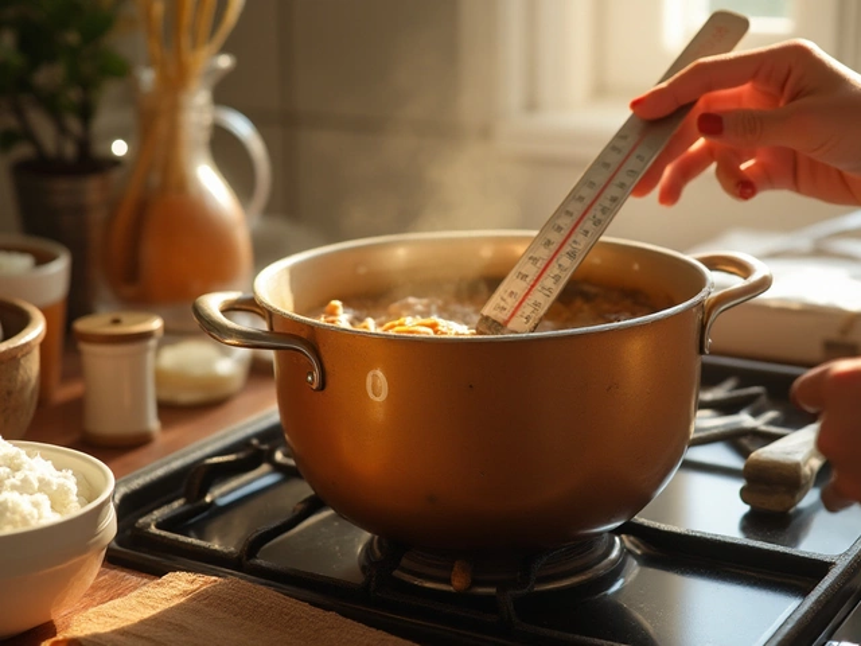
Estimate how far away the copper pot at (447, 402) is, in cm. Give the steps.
Opposite edges: (200, 297), (759, 293)
Physical size ≈ 31.1 cm
Size in pixels = sqrt((759 - 200)^2 + (297 - 293)^2) = 559 px
Focal length ≈ 1230 px
Depth = focal length * physical size / size in pixels = 1230 * 31.1 / 559 = 68.4 cm
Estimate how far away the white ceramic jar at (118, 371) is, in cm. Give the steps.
Opposite edges: (118, 312), (118, 445)
Physical size ≈ 11.2 cm
Size in pixels = 445 - 312 = 133 px
Depth = focal length * physical size / size in pixels = 1230 * 11.2 / 133 = 103.6 cm
